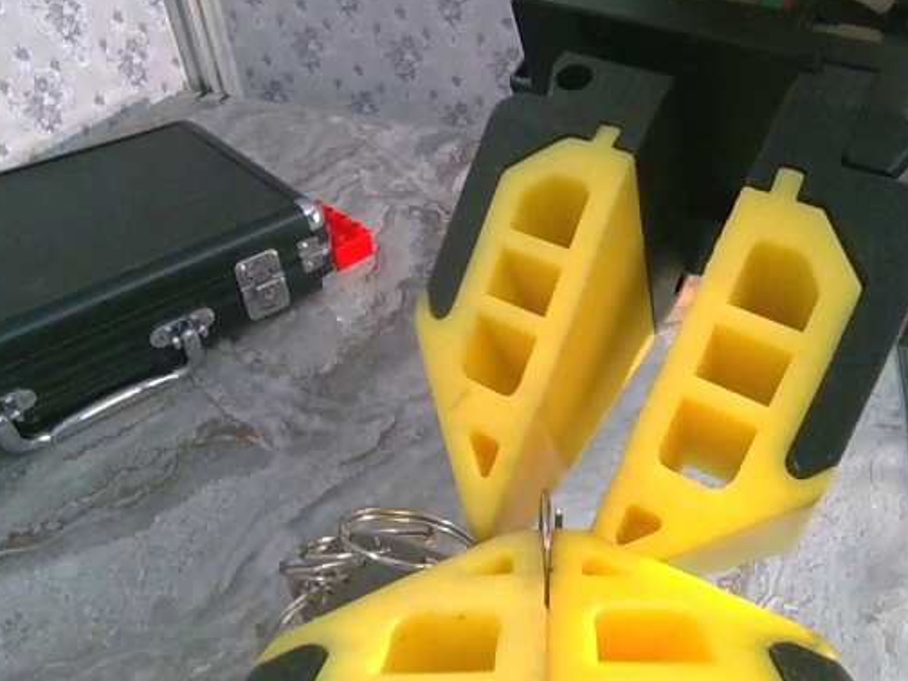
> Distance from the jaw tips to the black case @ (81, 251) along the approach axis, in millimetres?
296 millimetres
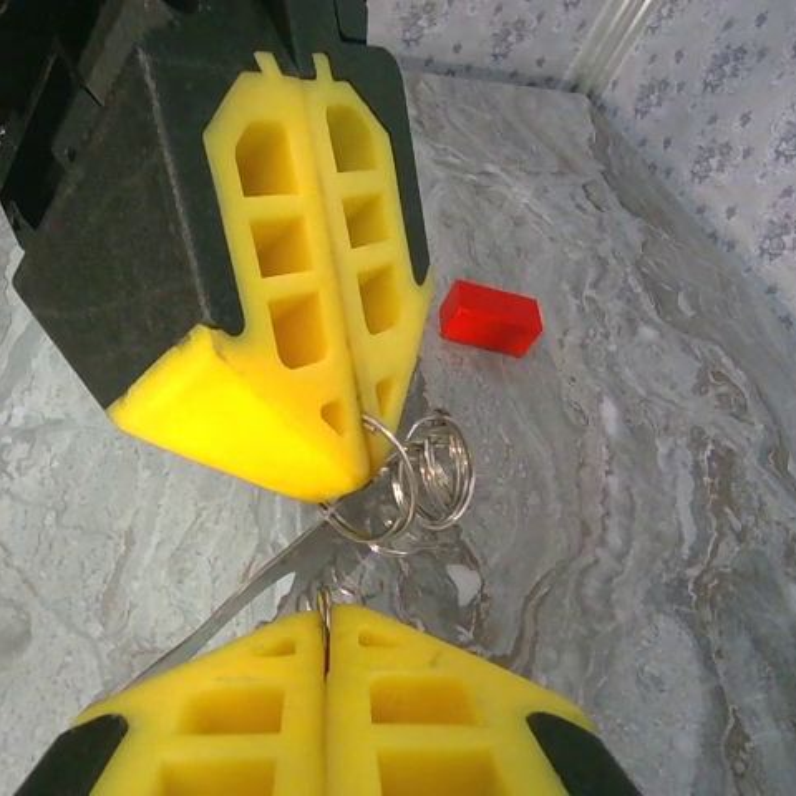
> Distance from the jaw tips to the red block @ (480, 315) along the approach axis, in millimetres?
329 millimetres
